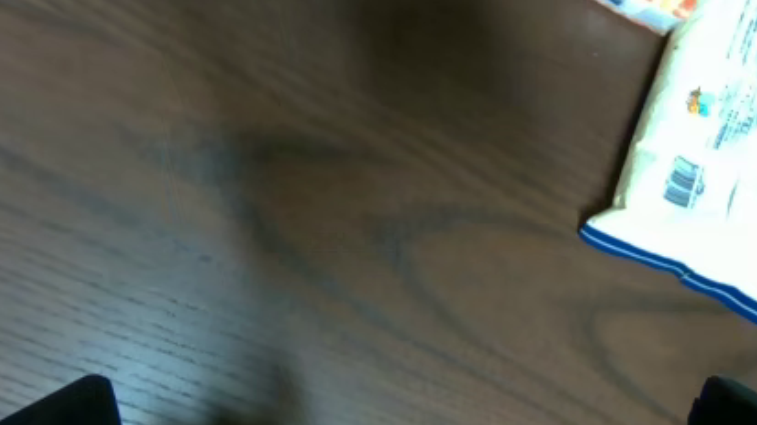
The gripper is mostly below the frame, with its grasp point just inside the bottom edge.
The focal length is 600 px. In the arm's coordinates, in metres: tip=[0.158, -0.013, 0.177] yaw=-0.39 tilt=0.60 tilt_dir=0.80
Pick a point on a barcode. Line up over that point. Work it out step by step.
Barcode: pixel (682, 191)
Where the gripper would land: (296, 311)
Offset right in the image ≈ 0.186 m
Offset up in the image ≈ 0.059 m
Image right, in the arm's axes = (cos(yaw), sin(yaw)) = (cos(-0.39), sin(-0.39)) = (0.925, -0.380)
Image up, in the arm's axes = (-sin(yaw), cos(yaw)) = (0.380, 0.925)
Move = offset right * image right + offset up * image up = 0.186 * (0.925, -0.380) + 0.059 * (0.380, 0.925) = (0.194, -0.016) m
Goal = tip + move = (0.158, -0.013) + (0.194, -0.016) = (0.352, -0.029) m
Length of the move = sqrt(0.194^2 + (-0.016)^2) = 0.195 m
Already lined up (within 0.02 m)? 0.195 >= 0.02, so no
